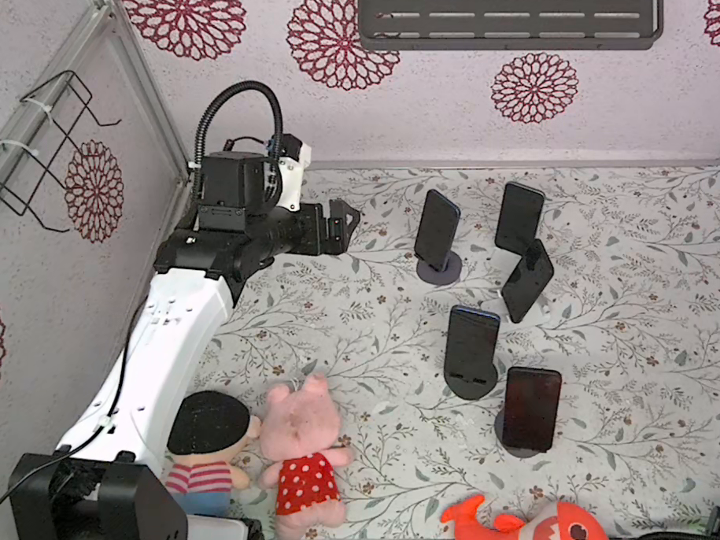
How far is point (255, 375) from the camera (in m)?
0.943
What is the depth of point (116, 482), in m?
0.400
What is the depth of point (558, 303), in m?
1.028
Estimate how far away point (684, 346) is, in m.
0.975
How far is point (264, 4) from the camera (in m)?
1.000
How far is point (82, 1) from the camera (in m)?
0.941
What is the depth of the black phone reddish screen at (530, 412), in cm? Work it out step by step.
Edges: (502, 406), (559, 419)
Real size ≈ 7.9 cm
Apparent size = √((559 − 502)² + (419 − 406)²) = 58 px
Focal length ≈ 590 px
Depth = focal length × real size / apparent size = 590 × 7.9 / 58 = 80.4 cm
